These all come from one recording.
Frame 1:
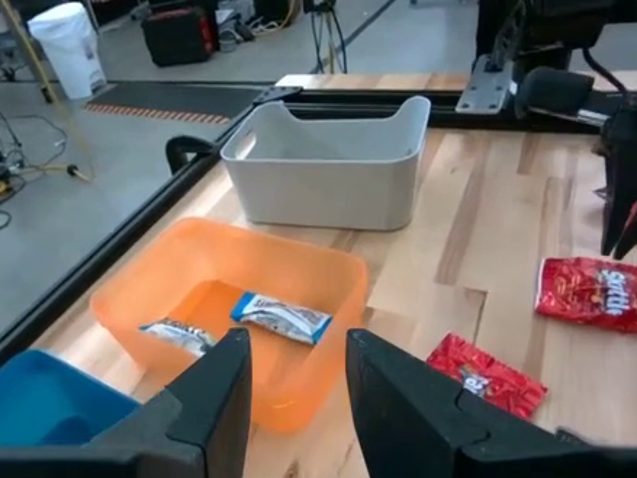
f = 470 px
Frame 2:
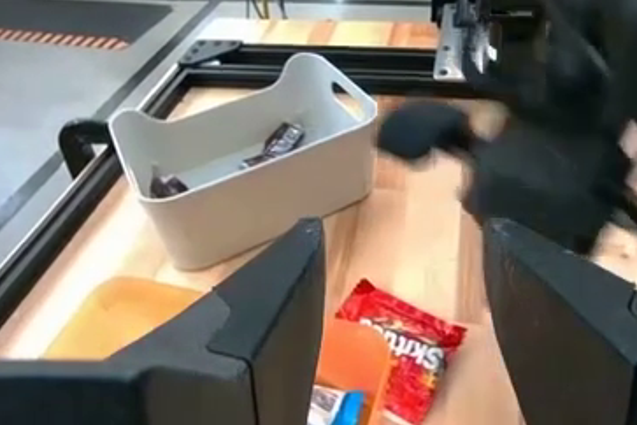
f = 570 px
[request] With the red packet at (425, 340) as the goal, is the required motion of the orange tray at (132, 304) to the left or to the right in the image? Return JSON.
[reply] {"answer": "right"}
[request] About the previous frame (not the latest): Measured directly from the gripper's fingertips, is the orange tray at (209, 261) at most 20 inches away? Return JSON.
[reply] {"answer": true}
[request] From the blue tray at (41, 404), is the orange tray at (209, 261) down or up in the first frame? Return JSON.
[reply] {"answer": "up"}
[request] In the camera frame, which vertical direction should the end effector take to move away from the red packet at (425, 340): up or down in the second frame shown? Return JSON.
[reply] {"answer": "up"}
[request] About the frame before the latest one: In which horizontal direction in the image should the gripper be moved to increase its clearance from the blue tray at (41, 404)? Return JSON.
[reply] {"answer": "right"}
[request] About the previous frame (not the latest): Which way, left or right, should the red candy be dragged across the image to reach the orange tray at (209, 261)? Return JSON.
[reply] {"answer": "left"}
